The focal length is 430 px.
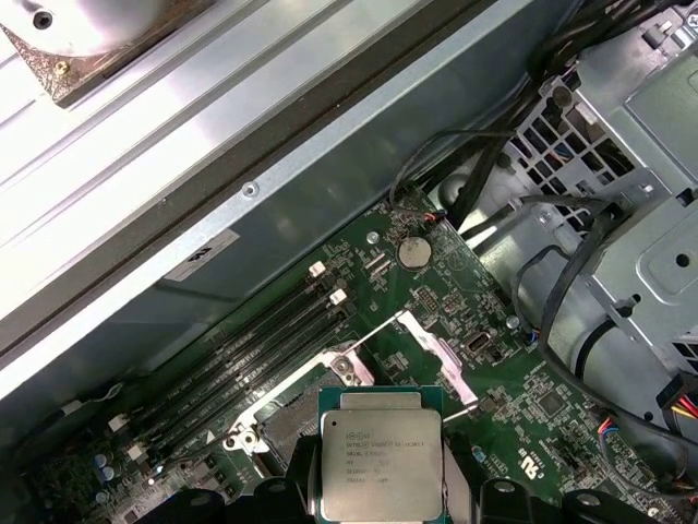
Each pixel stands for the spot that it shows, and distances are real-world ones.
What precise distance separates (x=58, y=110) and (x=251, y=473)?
283 millimetres

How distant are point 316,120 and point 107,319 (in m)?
0.085

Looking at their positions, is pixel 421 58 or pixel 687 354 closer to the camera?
pixel 421 58

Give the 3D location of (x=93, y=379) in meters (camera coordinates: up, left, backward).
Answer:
(-0.057, 0.130, -0.219)

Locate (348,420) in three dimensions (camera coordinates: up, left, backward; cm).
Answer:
(-5.4, 0.0, -15.2)

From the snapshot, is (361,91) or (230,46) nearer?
(361,91)

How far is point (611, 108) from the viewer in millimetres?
198

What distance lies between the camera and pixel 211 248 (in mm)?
156

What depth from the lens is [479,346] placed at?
0.847ft

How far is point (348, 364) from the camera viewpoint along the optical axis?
0.862 feet

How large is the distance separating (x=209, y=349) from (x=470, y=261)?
0.564ft

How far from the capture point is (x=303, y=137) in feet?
0.421

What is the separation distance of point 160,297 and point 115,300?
1.87 inches

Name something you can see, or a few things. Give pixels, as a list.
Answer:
- cpu cover (433, 343)

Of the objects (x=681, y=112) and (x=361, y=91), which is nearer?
(x=361, y=91)

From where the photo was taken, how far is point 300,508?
10.4 centimetres

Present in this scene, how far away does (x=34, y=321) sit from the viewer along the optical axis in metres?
0.122

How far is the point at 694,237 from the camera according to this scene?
18.8cm
